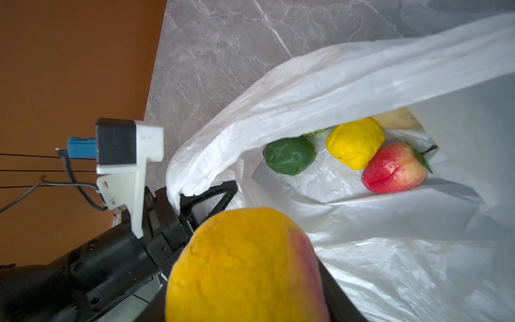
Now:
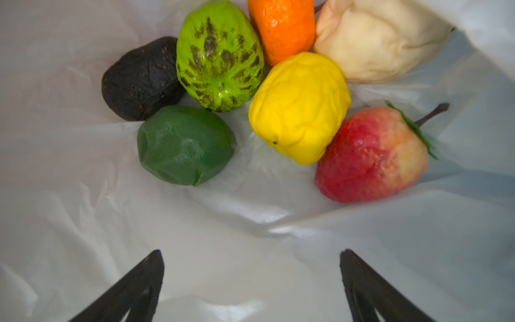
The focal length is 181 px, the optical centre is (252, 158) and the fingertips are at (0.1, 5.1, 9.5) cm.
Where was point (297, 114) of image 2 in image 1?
[352, 147]
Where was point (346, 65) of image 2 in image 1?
[381, 122]
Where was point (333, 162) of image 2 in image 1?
[371, 170]
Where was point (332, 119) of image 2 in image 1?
[370, 149]
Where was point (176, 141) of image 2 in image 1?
[289, 152]
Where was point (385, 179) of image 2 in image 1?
[398, 180]
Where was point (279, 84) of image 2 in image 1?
[344, 132]
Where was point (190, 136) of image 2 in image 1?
[296, 150]
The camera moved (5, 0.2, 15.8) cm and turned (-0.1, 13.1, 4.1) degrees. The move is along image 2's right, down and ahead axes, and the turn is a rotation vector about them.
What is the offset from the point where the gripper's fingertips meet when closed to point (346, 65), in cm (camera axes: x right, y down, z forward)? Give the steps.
Same point in image 1: (381, 122)
Lens distortion: small
With the camera's turn undone = (381, 122) rotated by (0.1, -13.1, -4.1) degrees = (324, 119)
Disparity in y = 119 - 65 = 54 px
Pixels from centre = 119 - 158 = -39 px
Depth = (focal length × move down - pixels from centre × move ahead) / disparity = (181 × 0.2 - (-39) × 15.8) / 54 = (36.2 - (-616.2)) / 54 = 652.4 / 54 = 12.1 cm
Right of the camera ≈ 6.3 cm
Down from the camera ≈ -5.8 cm
Offset = (right, down, depth) - fingertips = (6.3, -5.8, 12.1) - (0.1, 5.1, 9.5) = (6.2, -10.9, 2.6) cm
If I closed now, would that point be between the fingertips? no
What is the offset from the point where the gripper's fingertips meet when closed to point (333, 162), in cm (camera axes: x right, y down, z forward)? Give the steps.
Same point in image 1: (371, 170)
Lens distortion: small, but non-square pixels can throw off triangulation
Depth ≈ 12.7 cm
Right of the camera = (x - centre x) × depth / focal length = (333 - 252) × 12.7 / 181 = 5.7 cm
Down from the camera = (y - centre y) × depth / focal length = (162 - 158) × 12.7 / 181 = 0.3 cm
Offset = (right, down, depth) - fingertips = (5.7, 0.3, 12.7) - (0.1, 5.1, 9.5) = (5.6, -4.8, 3.2) cm
If I closed now, would that point be between the fingertips? no
